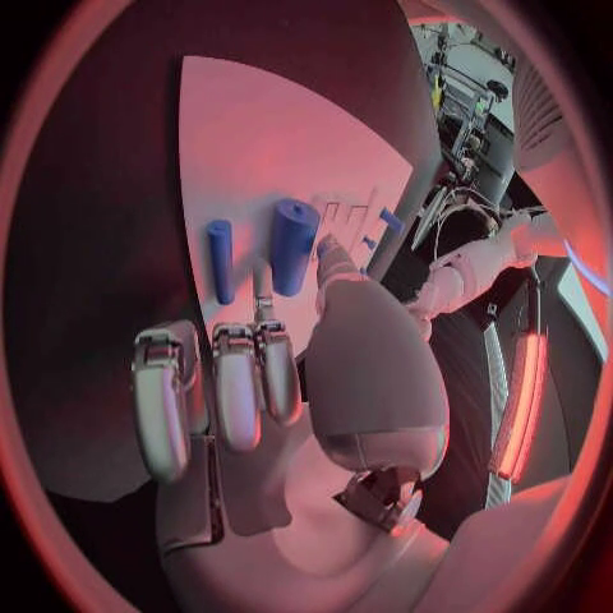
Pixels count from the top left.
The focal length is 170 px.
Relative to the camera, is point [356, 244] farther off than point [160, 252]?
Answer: Yes.
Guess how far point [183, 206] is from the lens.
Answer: 7.7 cm.
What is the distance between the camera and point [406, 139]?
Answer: 19.2 cm.
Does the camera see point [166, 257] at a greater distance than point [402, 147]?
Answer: No.
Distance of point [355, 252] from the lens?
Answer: 28.2 cm.
